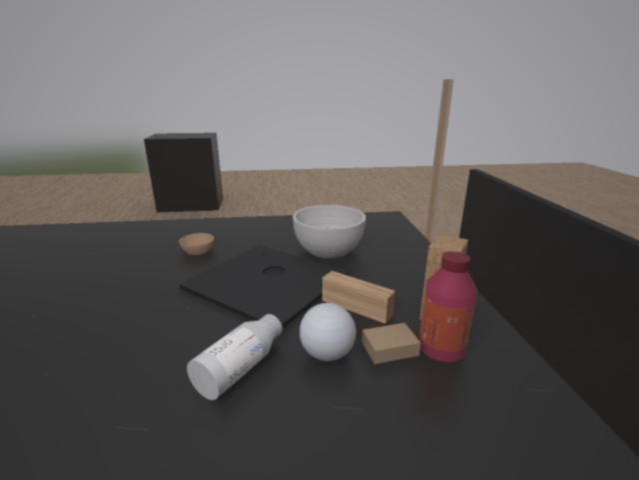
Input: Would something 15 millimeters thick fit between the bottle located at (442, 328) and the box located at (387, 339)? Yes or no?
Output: No.
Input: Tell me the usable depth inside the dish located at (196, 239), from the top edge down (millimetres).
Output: 17 millimeters.
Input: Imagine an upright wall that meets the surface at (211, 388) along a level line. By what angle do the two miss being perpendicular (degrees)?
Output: 90 deg.
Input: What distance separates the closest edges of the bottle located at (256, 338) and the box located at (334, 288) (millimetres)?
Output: 113 millimeters.
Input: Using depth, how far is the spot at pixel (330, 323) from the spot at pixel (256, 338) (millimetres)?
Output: 87 millimeters.
